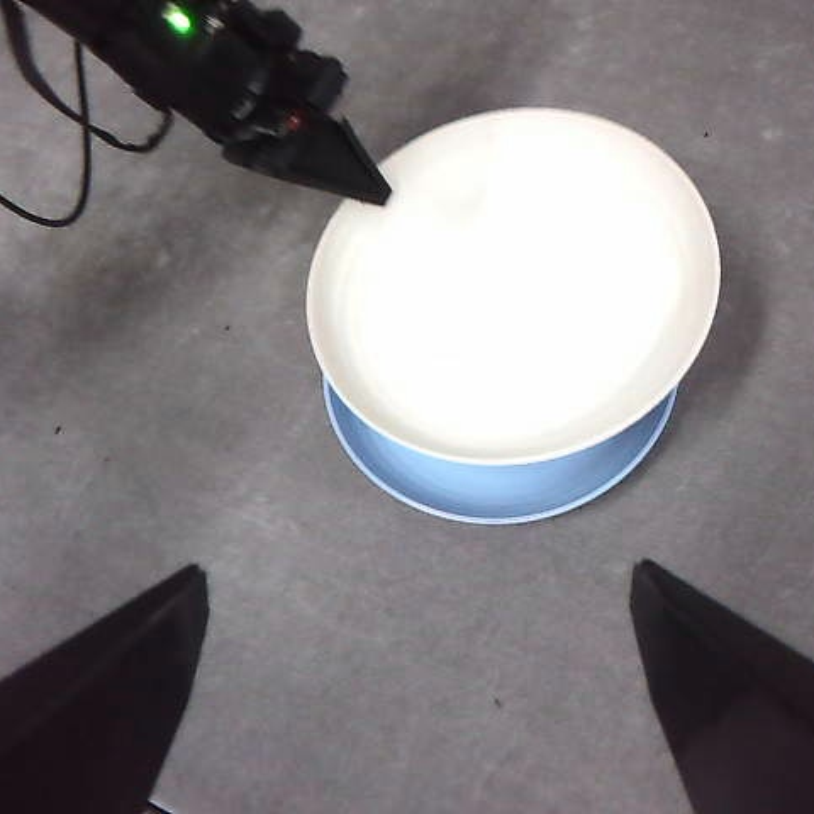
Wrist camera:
the white plate @ (x=516, y=278) side relative to gripper (left/right) = right
sideways alignment to the blue plate @ (x=497, y=482) = 4.3 centimeters to the right
the blue plate @ (x=497, y=482) camera range = 41.5 centimeters
fingertip plane to the white plate @ (x=516, y=278) = 31.2 centimeters
